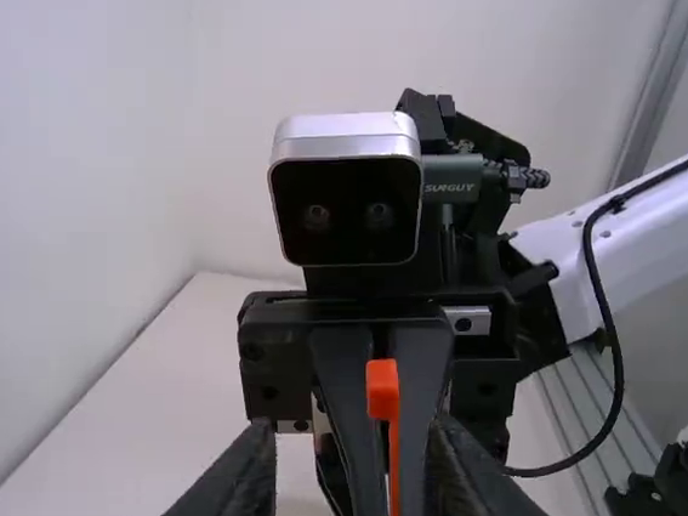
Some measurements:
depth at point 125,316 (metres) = 0.765
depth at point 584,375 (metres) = 0.772
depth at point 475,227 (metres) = 0.247
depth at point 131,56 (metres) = 0.700
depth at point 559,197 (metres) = 0.886
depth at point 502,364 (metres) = 0.177
